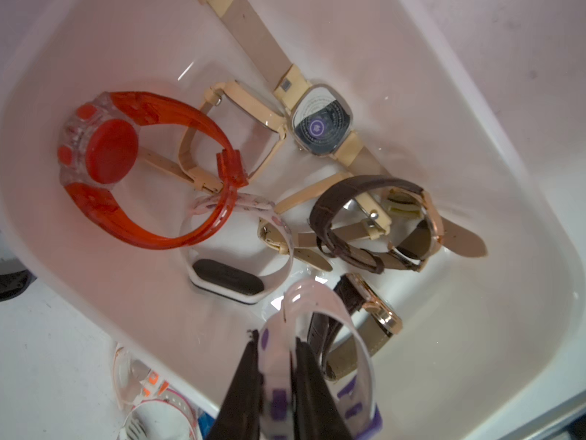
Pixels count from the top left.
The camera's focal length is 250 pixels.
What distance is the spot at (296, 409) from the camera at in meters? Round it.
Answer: 0.07
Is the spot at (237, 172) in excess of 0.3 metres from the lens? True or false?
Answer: false
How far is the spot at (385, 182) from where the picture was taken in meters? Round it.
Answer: 0.13
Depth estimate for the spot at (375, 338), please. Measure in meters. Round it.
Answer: 0.18
